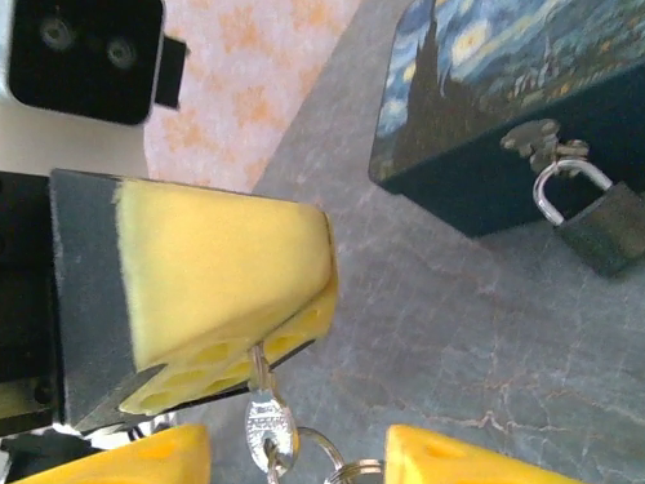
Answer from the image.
> If I push the padlock from its right side, will it move away from the centre or toward the centre of the photo?
toward the centre
> First claim: the key at (268,421) is nearer the camera than the padlock. Second claim: the padlock is nearer the camera than the key at (268,421). Which is true, the second claim or the first claim?
the first claim
> Would a rightward swipe starting at the key at (268,421), as seen by the camera, head toward the padlock?
yes
> Suppose the photo is turned upside down. Does the key at (268,421) end up nearer the top than the padlock?
yes
> In a re-render with exponential distance fog, which would show stronger contrast, the padlock or the key at (268,421)?
the key
